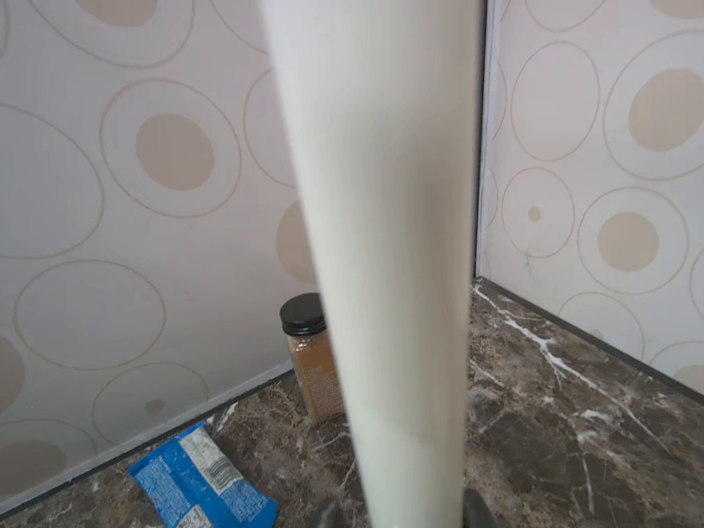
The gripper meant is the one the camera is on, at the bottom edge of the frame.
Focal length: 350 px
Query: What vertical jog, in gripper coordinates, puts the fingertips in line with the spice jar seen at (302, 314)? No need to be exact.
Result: 4 cm down
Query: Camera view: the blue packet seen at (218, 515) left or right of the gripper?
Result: left
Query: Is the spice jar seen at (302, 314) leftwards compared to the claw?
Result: yes
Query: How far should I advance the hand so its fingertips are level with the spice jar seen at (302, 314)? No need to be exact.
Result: 18 cm
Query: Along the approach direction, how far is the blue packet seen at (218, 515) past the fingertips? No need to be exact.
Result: 10 cm
